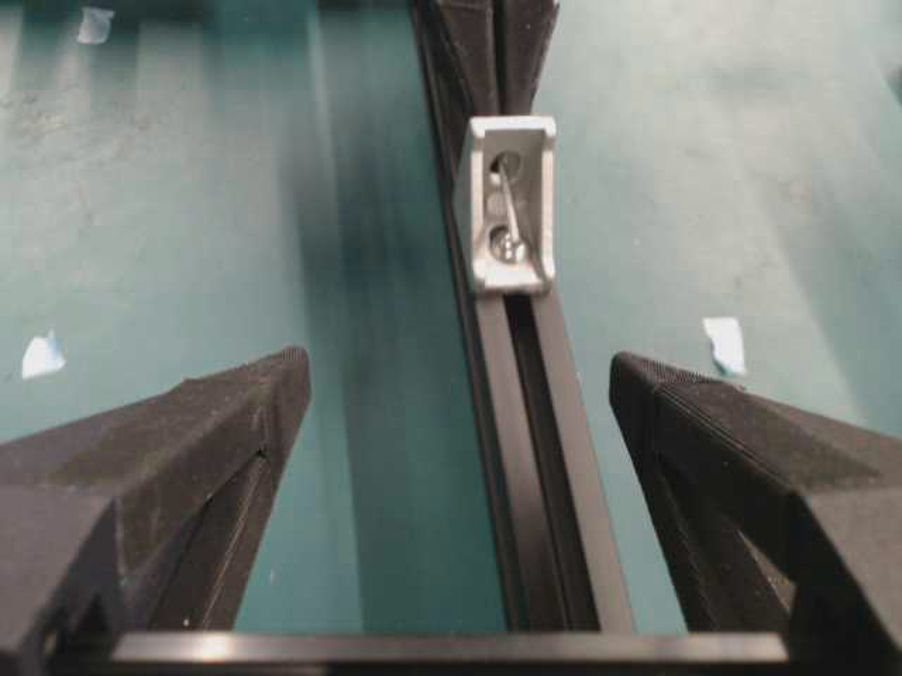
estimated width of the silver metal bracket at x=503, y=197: 0.9 inches
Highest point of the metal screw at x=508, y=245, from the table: 2.1 inches
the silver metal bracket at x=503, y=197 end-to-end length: 1.5 inches
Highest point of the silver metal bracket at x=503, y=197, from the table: 2.5 inches
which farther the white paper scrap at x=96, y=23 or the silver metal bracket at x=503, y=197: the white paper scrap
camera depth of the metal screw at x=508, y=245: 8.1 inches
